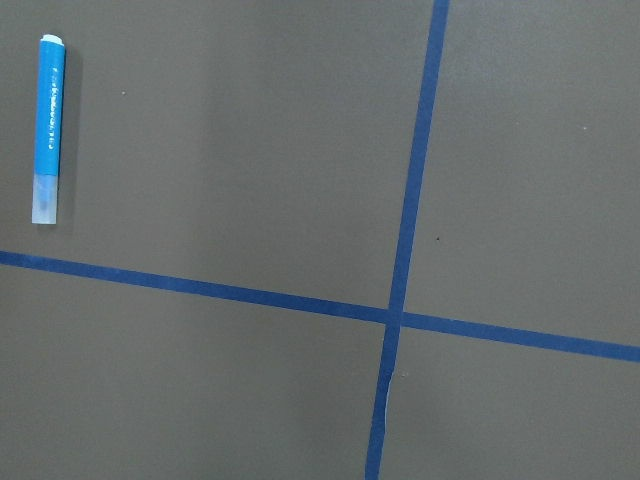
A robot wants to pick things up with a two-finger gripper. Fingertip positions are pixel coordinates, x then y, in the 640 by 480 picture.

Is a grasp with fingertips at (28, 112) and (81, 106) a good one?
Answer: Yes

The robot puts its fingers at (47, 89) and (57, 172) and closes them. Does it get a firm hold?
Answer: No

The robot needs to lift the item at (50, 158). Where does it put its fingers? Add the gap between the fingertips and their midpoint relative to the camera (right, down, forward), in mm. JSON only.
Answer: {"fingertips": [[31, 130], [74, 133]], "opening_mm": 35, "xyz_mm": [-195, -78, 336]}

